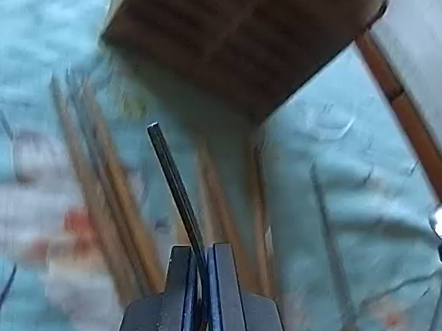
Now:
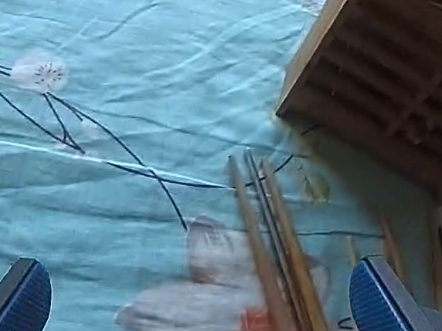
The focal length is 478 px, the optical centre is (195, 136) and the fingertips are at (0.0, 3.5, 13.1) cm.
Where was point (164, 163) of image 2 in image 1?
out of view
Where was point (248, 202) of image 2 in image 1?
[69, 116]
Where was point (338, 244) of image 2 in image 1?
[154, 156]
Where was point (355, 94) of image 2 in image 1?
[173, 23]
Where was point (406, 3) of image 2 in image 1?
out of view
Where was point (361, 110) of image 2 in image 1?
[178, 38]
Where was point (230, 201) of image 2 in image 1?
[52, 115]
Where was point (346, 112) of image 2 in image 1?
[164, 39]
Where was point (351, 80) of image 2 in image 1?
[169, 10]
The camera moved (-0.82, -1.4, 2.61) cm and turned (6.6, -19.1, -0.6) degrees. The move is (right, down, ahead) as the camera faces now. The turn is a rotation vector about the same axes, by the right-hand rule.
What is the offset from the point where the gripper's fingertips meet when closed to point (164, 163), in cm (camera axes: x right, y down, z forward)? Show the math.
In image 1: out of view, so can't triangulate
Depth by eye ~ 22.9 cm
Right of the camera = (x - centre x) * depth / focal length = (164 - 195) * 22.9 / 478 = -1.5 cm
Down from the camera = (y - centre y) * depth / focal length = (163 - 136) * 22.9 / 478 = 1.3 cm
Offset = (right, down, depth) - fingertips = (-1.5, 1.3, 22.9) - (0.0, 3.5, 13.1) = (-1.5, -2.2, 9.8) cm
Between the fingers? no
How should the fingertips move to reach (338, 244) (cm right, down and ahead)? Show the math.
In image 1: (154, 156)
Lens distortion: too large to triangulate
Depth by eye ~ 23.7 cm
Right of the camera ~ 7.5 cm
Down from the camera ~ 5.7 cm
Offset = (right, down, depth) - fingertips = (7.5, 5.7, 23.7) - (0.0, 3.5, 13.1) = (7.5, 2.2, 10.6) cm
Between the fingers? no
